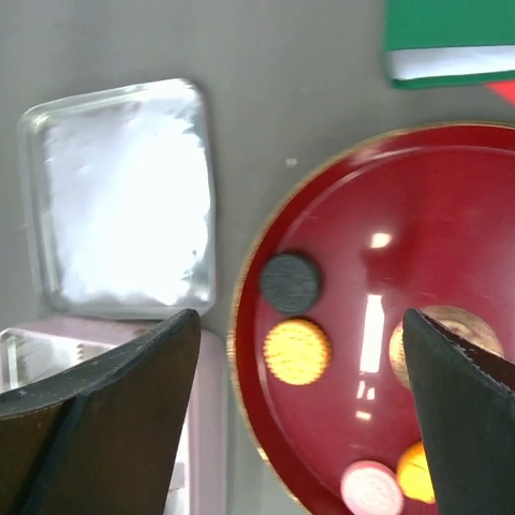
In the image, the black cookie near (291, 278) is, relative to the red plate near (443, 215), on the left.
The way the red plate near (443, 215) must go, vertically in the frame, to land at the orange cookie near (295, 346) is down.
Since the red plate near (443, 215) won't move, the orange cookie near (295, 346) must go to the right in the image to meet it.
